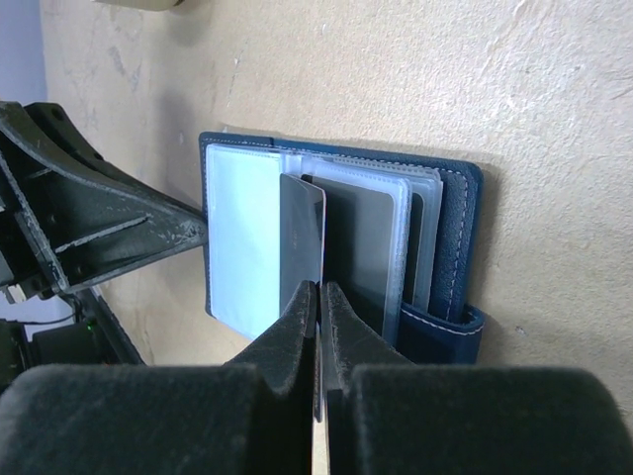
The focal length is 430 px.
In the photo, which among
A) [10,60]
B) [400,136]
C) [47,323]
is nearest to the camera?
[400,136]

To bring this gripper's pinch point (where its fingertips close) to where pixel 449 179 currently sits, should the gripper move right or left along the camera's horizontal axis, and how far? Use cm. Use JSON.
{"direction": "right", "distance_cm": 3.7}

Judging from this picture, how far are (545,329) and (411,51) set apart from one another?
3.53 inches

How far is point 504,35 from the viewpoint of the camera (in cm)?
11.0

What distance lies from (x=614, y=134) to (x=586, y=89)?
0.012 metres

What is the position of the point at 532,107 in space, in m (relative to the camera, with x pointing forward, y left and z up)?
(0.107, -0.055, 0.033)

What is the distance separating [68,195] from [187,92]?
0.286ft

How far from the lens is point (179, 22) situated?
0.249m

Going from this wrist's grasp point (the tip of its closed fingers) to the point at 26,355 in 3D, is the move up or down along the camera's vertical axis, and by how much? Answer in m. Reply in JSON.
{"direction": "down", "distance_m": 0.097}

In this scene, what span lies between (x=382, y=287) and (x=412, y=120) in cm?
5.4

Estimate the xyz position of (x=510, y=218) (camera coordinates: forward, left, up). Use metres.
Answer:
(0.116, -0.053, 0.005)

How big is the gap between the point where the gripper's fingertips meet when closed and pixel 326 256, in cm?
1.3

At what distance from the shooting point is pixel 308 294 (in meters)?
0.126

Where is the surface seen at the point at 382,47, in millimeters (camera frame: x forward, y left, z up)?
(141, -22, 62)

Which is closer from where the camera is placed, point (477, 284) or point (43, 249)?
point (477, 284)

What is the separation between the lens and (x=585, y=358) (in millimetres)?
105

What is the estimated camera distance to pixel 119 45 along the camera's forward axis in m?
0.329

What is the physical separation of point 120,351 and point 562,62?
1.456 feet

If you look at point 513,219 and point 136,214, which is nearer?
point 513,219

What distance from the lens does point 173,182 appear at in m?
0.287

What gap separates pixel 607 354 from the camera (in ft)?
0.332

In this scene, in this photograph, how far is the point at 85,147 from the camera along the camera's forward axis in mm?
245

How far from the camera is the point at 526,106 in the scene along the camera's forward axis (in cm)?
10.8

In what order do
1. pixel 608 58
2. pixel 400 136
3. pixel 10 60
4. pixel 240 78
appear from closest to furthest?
pixel 608 58 → pixel 400 136 → pixel 240 78 → pixel 10 60

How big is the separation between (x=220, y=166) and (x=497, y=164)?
0.133 metres

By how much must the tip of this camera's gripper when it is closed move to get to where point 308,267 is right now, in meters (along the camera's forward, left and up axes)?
(0.014, 0.004, 0.006)

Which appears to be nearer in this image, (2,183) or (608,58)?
(608,58)
